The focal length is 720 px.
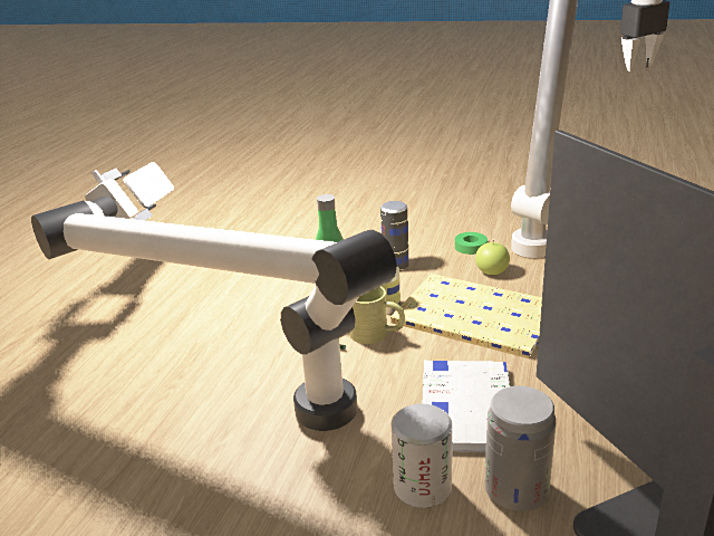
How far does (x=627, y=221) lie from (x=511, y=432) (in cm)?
27.0

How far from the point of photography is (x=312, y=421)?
1013 mm

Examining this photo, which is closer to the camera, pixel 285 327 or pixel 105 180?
pixel 285 327

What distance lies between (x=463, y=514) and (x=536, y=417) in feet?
0.527

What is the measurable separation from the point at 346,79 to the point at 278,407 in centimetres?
203.2

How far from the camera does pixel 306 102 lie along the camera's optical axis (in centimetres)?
259.9

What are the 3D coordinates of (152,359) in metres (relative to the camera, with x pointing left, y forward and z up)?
(0.345, 1.207, -0.153)

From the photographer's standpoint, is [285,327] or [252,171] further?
[252,171]

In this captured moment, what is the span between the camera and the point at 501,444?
0.832m

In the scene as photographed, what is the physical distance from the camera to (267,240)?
0.904 m

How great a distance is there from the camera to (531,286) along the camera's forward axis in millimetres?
1349

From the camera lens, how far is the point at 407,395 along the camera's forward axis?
1082mm

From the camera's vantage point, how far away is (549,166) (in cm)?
137.8

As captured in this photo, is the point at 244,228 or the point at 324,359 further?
the point at 244,228

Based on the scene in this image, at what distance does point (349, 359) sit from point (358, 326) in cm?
5.8

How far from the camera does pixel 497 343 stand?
1.168 m

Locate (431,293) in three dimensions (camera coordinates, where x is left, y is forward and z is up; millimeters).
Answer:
(-137, 1321, -46)
